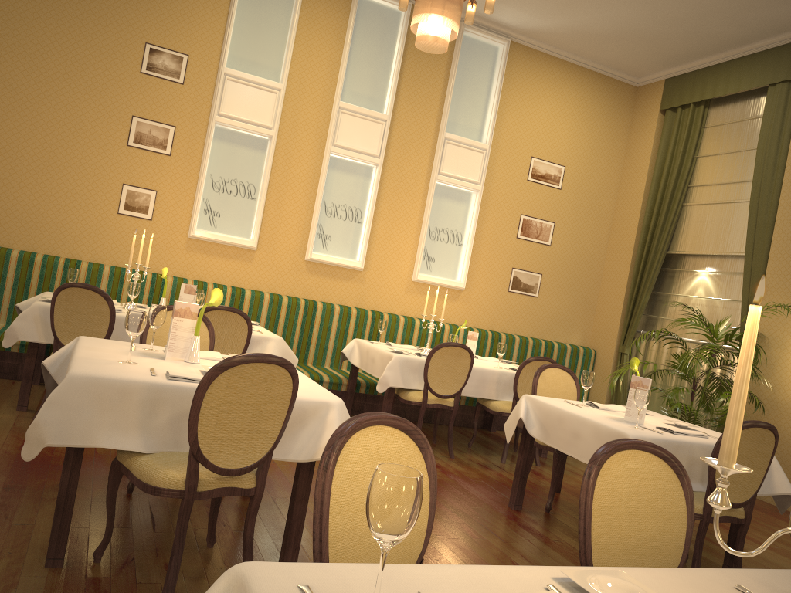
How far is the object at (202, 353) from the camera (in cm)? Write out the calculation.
Endpoints: (165, 354), (223, 355)
True size ≈ 29.3 cm
Apparent size = sqrt((223 - 165)^2 + (355 - 354)^2) = 58 px
Focal length ≈ 690 px
Distance = focal length * true size / apparent size = 690 * 29.3 / 58 = 348.6 cm
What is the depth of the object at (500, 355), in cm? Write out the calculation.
Endpoints: (502, 342), (498, 367)
True size ≈ 23.4 cm
Apparent size = sqrt((502 - 498)^2 + (367 - 342)^2) = 25 px
Distance = focal length * true size / apparent size = 690 * 23.4 / 25 = 645.8 cm
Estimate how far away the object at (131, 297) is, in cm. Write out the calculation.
Endpoints: (135, 278), (128, 314)
True size ≈ 27.1 cm
Apparent size = sqrt((135 - 128)^2 + (314 - 278)^2) = 37 px
Distance = focal length * true size / apparent size = 690 * 27.1 / 37 = 505.4 cm
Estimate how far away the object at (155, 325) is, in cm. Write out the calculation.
Endpoints: (165, 306), (149, 348)
True size ≈ 22.6 cm
Apparent size = sqrt((165 - 149)^2 + (348 - 306)^2) = 45 px
Distance = focal length * true size / apparent size = 690 * 22.6 / 45 = 346.5 cm
